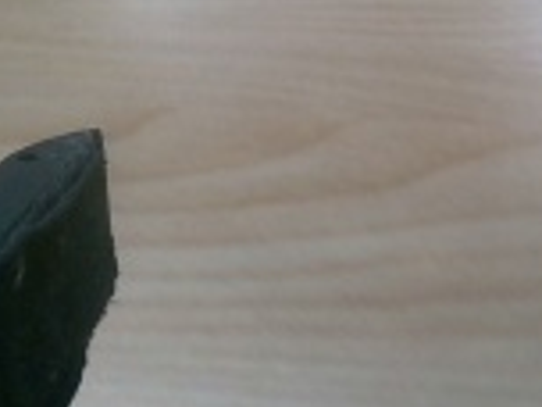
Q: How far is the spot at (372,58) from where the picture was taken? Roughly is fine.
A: 214 millimeters.
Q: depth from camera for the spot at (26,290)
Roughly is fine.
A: 77 millimeters.
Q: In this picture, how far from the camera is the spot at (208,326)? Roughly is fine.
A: 171 millimeters.
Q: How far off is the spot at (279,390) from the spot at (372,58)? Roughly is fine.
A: 99 millimeters.
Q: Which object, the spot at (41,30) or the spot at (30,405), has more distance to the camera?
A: The spot at (41,30).
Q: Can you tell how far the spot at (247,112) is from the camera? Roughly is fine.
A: 211 millimeters.
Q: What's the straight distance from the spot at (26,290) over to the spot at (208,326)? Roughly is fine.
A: 96 millimeters.
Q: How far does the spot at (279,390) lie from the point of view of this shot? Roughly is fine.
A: 158 millimeters.
